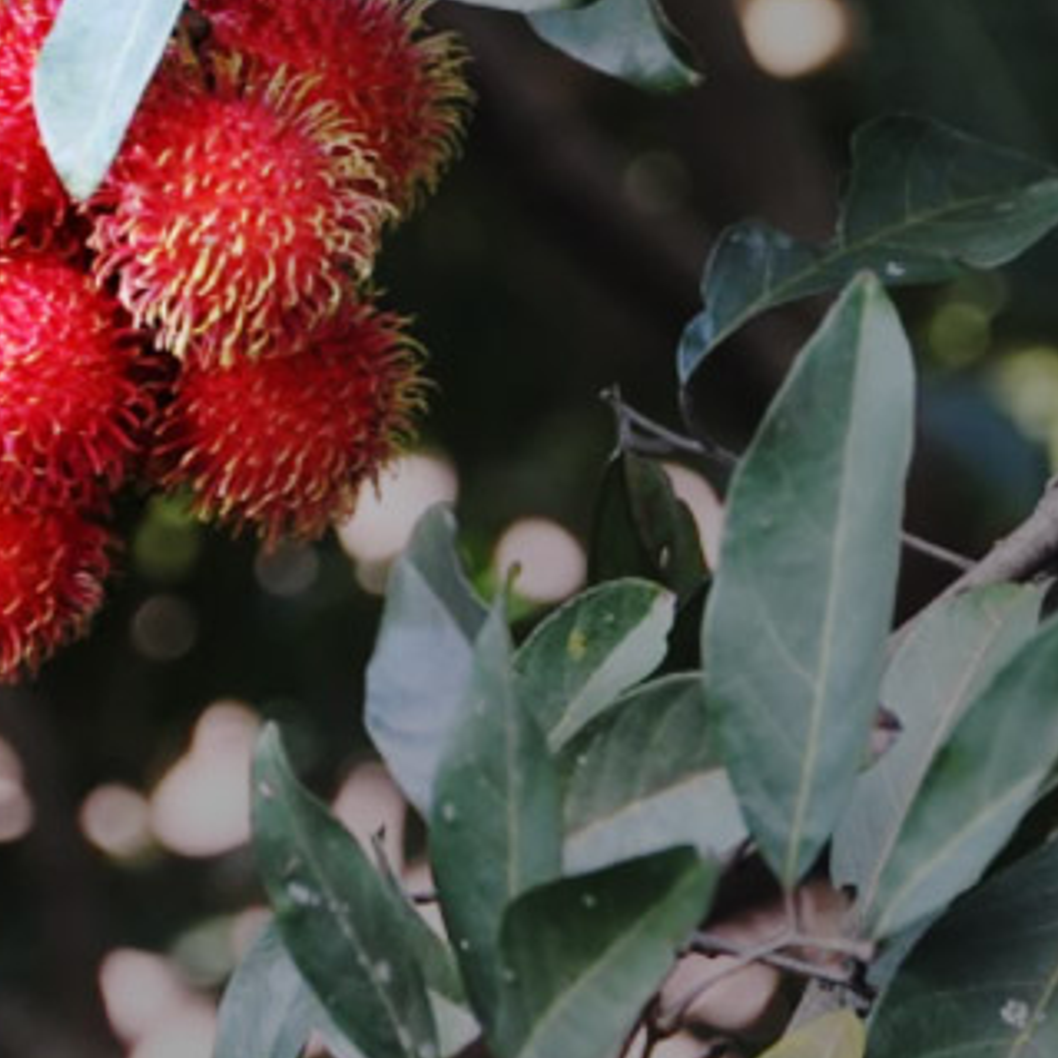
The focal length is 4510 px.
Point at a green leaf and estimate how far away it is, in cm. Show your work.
Pixel: (814, 582)
Edge pixels: (767, 867), (860, 276)
Apparent size = √((860 - 767)² + (867 - 276)²) = 598 px
Real size ≈ 7.8 cm
Depth = focal length × real size / apparent size = 4510 × 7.8 / 598 = 58.8 cm
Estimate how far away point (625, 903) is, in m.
0.565
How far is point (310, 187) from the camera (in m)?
0.690
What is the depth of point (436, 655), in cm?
65.5
